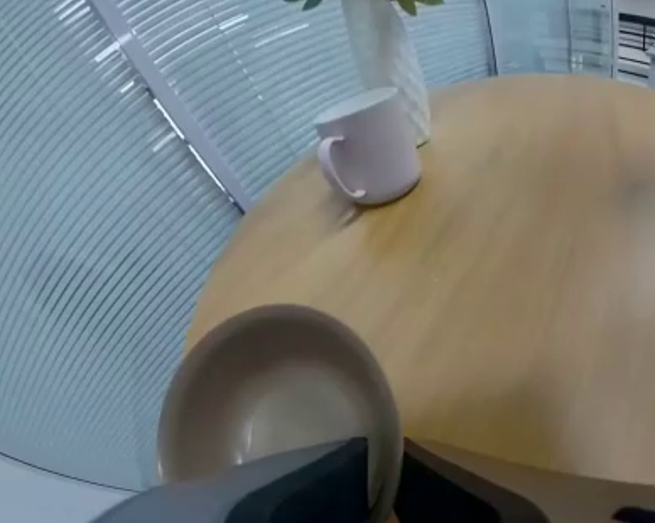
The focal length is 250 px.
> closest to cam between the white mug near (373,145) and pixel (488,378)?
Pixel (488,378).
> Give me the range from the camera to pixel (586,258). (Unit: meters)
0.113 meters.
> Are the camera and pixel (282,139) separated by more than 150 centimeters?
No.
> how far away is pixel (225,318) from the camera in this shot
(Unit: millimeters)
244 millimeters.
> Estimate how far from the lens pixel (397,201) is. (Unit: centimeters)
24.6 centimeters.
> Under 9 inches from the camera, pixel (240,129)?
No.
